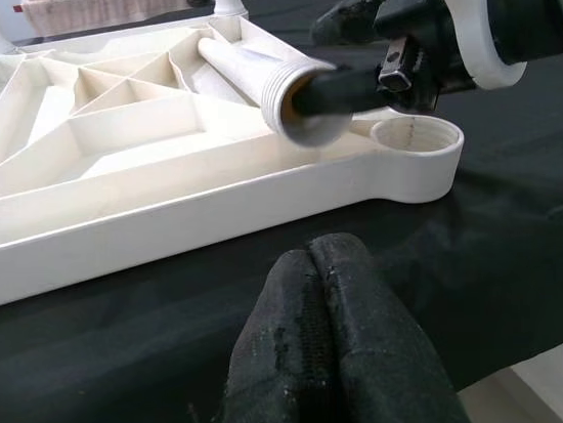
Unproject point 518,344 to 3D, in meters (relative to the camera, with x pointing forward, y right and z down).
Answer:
(0.218, 0.126, 0.071)

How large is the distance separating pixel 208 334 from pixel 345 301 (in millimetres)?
119

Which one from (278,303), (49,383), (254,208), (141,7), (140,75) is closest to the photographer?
(278,303)

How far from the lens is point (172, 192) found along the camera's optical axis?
0.770 ft

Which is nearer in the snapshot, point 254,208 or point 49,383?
point 49,383

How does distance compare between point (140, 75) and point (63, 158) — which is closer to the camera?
point (63, 158)

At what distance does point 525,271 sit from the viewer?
0.667 ft

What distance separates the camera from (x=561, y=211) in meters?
0.22

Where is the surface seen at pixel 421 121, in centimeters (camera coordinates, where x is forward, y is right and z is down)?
(24.6, 8.3, -5.3)

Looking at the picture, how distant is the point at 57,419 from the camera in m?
0.15

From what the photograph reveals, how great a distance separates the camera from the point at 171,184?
233 millimetres

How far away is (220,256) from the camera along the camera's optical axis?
0.21m

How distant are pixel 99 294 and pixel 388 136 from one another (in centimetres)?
17.9

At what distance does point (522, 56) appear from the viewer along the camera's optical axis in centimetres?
16.4

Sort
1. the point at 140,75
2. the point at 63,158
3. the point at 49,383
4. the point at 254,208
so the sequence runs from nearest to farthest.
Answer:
the point at 49,383 < the point at 254,208 < the point at 63,158 < the point at 140,75

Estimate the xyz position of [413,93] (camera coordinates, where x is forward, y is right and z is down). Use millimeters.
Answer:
(184, 58, -52)

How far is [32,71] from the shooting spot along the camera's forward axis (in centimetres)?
47.9

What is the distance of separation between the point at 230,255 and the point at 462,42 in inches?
5.47

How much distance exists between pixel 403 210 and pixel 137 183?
146 millimetres

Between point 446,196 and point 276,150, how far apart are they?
101 mm

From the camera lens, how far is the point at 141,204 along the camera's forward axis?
0.23m

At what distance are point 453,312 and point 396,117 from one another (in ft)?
0.38

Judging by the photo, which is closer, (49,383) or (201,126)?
(49,383)
